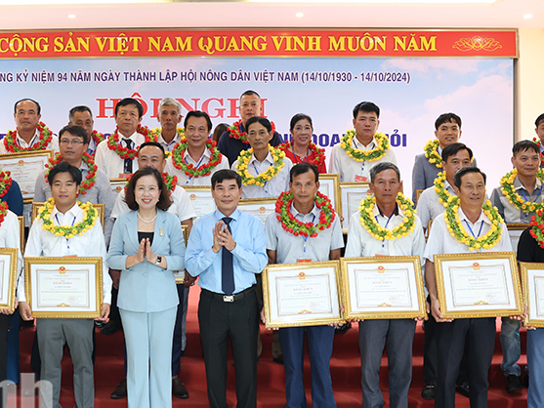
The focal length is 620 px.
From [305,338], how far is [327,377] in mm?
473

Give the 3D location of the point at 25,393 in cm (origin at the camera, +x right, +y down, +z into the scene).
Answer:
(-162, 125, 396)

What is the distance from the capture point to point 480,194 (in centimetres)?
383

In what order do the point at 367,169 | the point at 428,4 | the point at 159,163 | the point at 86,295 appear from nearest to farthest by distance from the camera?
the point at 86,295
the point at 159,163
the point at 367,169
the point at 428,4

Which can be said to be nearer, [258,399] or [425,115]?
[258,399]

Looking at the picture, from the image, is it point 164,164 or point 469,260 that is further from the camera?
point 164,164

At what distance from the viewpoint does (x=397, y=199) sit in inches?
155

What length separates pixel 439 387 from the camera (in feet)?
12.8

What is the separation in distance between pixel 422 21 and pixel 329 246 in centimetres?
575

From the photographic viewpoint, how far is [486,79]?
29.8 ft

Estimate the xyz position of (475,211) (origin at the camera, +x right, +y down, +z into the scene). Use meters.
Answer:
(1.20, 0.04, 3.90)

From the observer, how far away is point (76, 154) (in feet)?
14.2

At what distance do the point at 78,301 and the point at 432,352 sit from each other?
2320 mm

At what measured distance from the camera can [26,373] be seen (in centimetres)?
416

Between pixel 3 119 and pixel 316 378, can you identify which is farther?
pixel 3 119

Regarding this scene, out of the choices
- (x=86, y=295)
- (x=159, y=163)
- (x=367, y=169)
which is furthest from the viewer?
(x=367, y=169)

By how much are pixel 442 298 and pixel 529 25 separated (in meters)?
6.62

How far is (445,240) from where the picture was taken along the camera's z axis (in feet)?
12.8

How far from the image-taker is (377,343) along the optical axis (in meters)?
3.83

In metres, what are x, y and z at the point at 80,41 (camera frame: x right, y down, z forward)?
(-2.66, -2.26, 8.42)

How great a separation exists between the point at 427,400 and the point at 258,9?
5.33 metres

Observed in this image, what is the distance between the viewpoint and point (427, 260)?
393 cm

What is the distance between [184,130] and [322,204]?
1521mm
